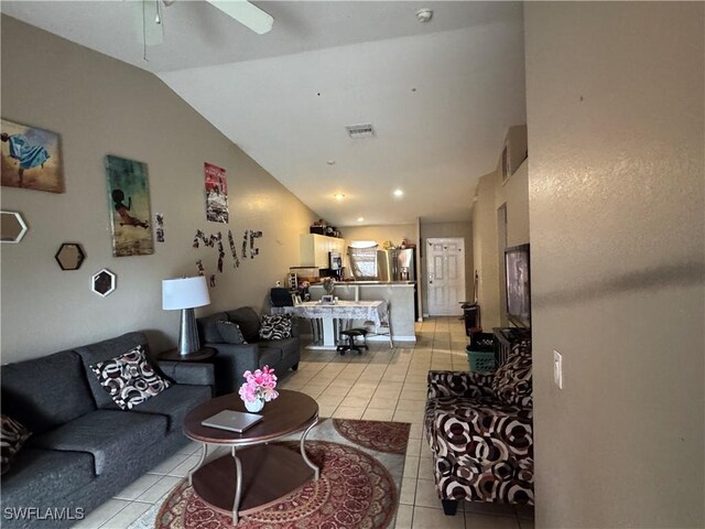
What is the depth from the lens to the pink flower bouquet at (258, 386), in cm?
239.3
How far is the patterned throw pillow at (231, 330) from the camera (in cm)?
410.9
